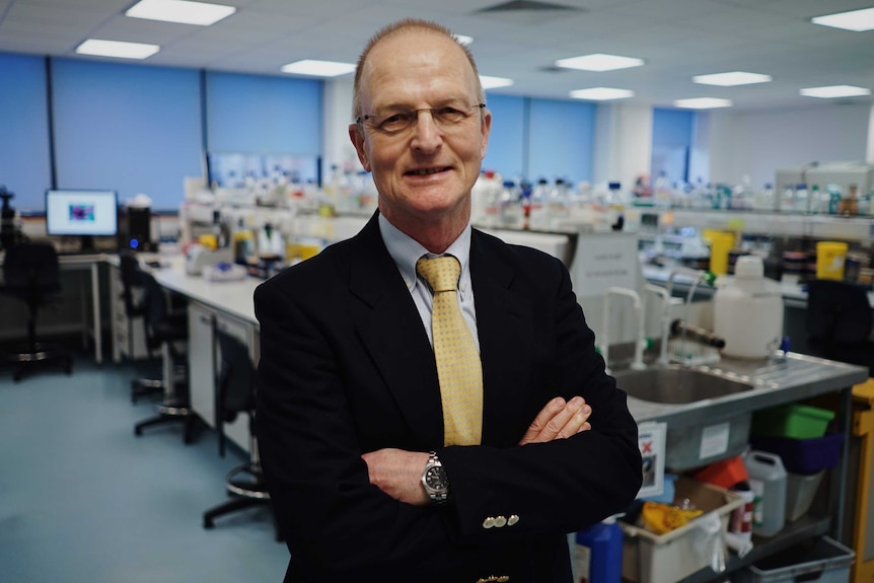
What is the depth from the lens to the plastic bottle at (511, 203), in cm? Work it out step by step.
Edge pixels: (511, 180), (510, 226)
Actual span across the view ≈ 17.3 cm
Span in pixels = √((511 − 510)² + (226 − 180)²) = 46 px
Focal length ≈ 710 px
Depth = focal length × actual span ÷ span in pixels = 710 × 17.3 ÷ 46 = 267.0 cm
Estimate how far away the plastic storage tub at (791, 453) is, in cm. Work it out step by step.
Edge pixels: (750, 446), (844, 441)
Actual span across the view ≈ 30.6 cm
Span in pixels = √((844 − 750)² + (446 − 441)²) = 94 px
Depth = focal length × actual span ÷ span in pixels = 710 × 30.6 ÷ 94 = 231.1 cm
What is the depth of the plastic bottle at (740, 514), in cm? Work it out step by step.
Edge pixels: (742, 480), (740, 556)
Actual span across the view ≈ 22.9 cm
Span in pixels = √((742 − 740)² + (556 − 480)²) = 76 px
Depth = focal length × actual span ÷ span in pixels = 710 × 22.9 ÷ 76 = 213.9 cm
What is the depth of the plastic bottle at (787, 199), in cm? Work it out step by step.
Edge pixels: (788, 184), (786, 210)
Actual span across the view ≈ 18.5 cm
Span in pixels = √((788 − 786)² + (210 − 184)²) = 26 px
Depth = focal length × actual span ÷ span in pixels = 710 × 18.5 ÷ 26 = 505.2 cm
